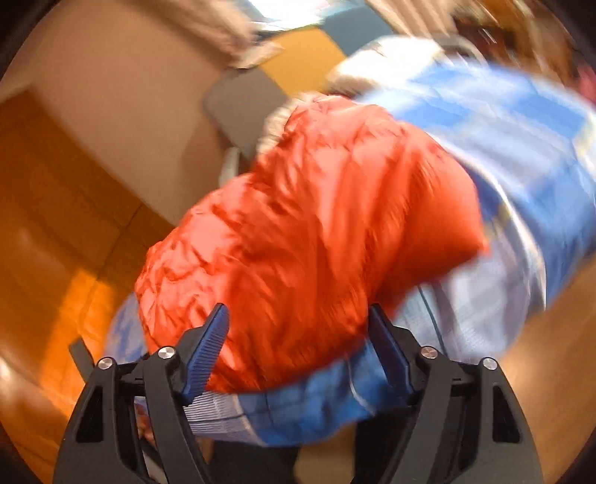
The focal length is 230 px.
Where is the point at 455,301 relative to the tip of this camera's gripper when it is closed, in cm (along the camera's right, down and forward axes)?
(12.7, 0.5, 2.2)

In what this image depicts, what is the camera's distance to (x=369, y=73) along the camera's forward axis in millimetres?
624

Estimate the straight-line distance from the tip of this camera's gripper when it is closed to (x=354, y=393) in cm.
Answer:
9.7

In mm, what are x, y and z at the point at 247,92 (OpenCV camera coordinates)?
(-247, -779, 922)

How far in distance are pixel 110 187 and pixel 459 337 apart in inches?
80.45

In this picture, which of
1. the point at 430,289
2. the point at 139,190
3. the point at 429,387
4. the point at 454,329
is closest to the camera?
the point at 429,387

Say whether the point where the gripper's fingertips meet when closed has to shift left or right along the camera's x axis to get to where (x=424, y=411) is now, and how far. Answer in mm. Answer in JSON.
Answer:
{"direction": "right", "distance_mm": 35}

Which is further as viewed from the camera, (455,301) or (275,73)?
(275,73)

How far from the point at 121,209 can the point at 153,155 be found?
1.593ft

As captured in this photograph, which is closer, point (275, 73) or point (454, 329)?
point (454, 329)

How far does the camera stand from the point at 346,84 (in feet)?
2.223

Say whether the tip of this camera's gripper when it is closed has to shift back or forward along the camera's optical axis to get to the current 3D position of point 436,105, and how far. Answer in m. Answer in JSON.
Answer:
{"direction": "forward", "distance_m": 0.184}

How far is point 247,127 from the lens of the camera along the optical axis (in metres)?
1.013

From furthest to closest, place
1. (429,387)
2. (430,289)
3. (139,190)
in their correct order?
(139,190)
(430,289)
(429,387)

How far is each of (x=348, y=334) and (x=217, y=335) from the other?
70 mm

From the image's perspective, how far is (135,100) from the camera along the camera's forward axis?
3.241ft

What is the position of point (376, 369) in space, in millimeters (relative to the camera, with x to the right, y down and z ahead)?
(64, 96, 158)

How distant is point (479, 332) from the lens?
128 mm

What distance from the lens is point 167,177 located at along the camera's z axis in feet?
4.574

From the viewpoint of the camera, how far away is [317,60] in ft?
2.799

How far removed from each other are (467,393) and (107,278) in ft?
4.977

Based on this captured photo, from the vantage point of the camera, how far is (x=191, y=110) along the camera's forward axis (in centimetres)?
113.8

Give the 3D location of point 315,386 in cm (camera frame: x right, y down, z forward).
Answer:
(1.6, 12.1, 17.7)

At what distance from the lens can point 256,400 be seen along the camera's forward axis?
198 millimetres

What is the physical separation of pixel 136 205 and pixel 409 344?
2.009 m

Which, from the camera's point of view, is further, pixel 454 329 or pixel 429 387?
pixel 454 329
